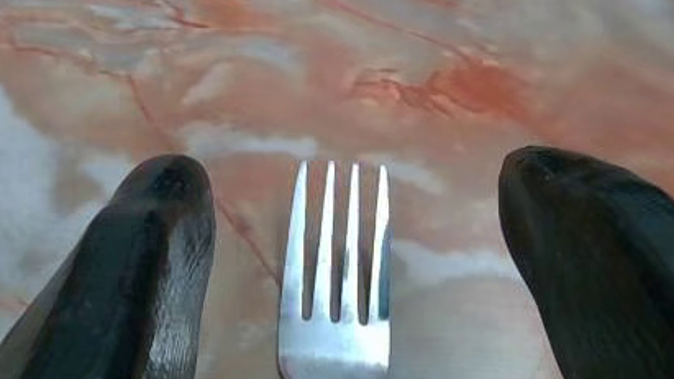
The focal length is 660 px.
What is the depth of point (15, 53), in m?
0.206
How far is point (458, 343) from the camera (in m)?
0.141
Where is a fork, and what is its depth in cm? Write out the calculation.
Position in the image: (333, 351)
Edge pixels: (279, 345), (389, 345)
Span in pixels = 389 - 279 = 110 px
Physical span ≈ 2.3 cm
Depth = focal length × physical span / span in pixels = 660 × 2.3 / 110 = 13.8 cm
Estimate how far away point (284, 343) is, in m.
0.139
